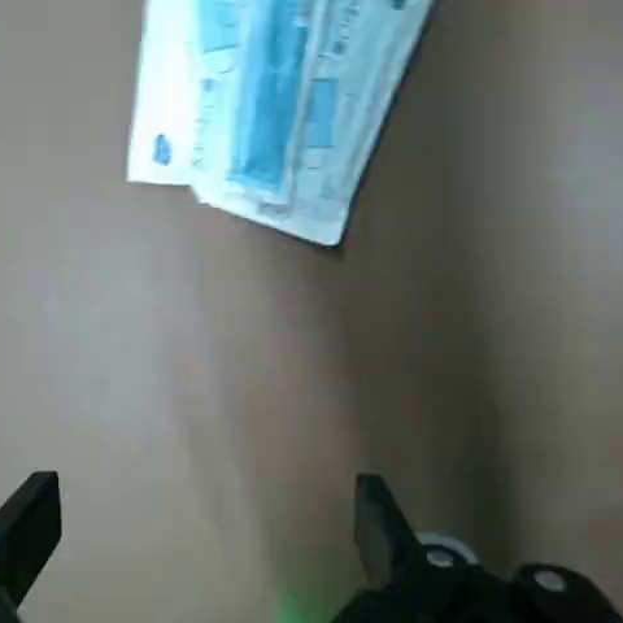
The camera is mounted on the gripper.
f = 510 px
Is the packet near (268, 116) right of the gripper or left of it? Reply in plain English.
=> Compared with the jaws, the packet near (268, 116) is off to the right.
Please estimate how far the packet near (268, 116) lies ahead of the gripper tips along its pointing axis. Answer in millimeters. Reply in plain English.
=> Looking down the gripper's axis, the fingertips are behind the packet near (268, 116) by 303 mm.
